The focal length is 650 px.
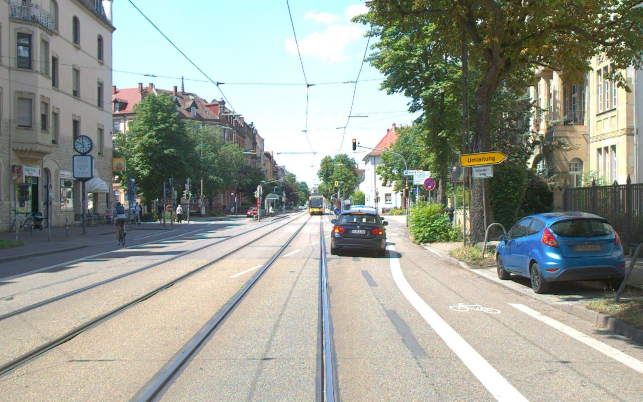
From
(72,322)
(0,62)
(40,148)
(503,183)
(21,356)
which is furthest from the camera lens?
(40,148)

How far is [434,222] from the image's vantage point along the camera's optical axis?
29.0m

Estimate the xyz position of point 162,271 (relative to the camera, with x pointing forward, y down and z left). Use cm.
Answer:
(1558, 160, 379)

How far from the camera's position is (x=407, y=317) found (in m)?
8.99

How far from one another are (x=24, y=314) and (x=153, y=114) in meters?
63.8

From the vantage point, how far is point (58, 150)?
42.8 m

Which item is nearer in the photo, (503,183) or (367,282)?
(367,282)

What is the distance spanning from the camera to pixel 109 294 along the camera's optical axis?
11427 mm

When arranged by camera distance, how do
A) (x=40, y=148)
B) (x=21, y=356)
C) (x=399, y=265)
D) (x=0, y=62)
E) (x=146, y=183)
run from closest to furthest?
1. (x=21, y=356)
2. (x=399, y=265)
3. (x=0, y=62)
4. (x=40, y=148)
5. (x=146, y=183)

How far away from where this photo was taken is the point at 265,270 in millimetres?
15661

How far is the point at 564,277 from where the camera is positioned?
464 inches

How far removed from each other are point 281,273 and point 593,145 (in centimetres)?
2607

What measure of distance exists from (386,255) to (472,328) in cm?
1228

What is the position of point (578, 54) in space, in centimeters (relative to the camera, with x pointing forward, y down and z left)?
(2098, -458, -842)

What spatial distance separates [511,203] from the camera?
101ft

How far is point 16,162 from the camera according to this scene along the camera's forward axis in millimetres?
36690

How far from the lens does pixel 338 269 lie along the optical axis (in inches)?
627

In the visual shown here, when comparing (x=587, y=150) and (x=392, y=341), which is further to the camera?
(x=587, y=150)

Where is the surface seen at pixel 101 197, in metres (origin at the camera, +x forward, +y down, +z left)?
(51.03, -0.22, 17.07)

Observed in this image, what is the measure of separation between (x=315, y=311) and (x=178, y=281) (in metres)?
4.85

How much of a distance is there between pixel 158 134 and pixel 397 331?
214 feet

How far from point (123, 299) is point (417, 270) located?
25.0ft

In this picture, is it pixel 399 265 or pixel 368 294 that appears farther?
pixel 399 265
